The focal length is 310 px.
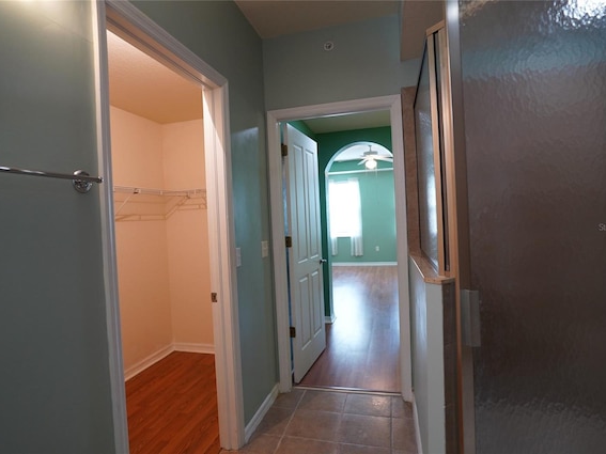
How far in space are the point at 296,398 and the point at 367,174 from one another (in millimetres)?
7185

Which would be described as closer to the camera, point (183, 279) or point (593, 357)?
point (593, 357)

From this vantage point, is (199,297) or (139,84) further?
(199,297)

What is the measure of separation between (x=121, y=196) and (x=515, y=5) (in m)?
3.04

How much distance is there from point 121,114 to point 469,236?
311 centimetres

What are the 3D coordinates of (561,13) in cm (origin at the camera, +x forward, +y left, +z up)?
(98, -79, 66)

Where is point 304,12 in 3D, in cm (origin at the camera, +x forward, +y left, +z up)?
(214, -1, 147)

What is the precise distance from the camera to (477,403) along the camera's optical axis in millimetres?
1005

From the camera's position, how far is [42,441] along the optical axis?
798 mm

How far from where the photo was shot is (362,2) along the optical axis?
82.0 inches

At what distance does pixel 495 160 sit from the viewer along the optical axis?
99 centimetres

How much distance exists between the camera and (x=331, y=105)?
2.34 m

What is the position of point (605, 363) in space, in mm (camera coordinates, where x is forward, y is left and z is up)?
(972, -915, -415)

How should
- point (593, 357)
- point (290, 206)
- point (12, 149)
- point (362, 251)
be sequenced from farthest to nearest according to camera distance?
point (362, 251) → point (290, 206) → point (593, 357) → point (12, 149)

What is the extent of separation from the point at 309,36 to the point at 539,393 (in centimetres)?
250

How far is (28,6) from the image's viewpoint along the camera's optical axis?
31.8 inches

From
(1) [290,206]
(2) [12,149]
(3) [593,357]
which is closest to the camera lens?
(2) [12,149]

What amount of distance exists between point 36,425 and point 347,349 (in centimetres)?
285

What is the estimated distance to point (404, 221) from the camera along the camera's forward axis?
7.34ft

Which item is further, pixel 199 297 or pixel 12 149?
pixel 199 297

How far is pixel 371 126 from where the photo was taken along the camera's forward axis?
177 inches

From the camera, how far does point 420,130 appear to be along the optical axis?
1758mm

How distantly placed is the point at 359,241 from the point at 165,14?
7.94m
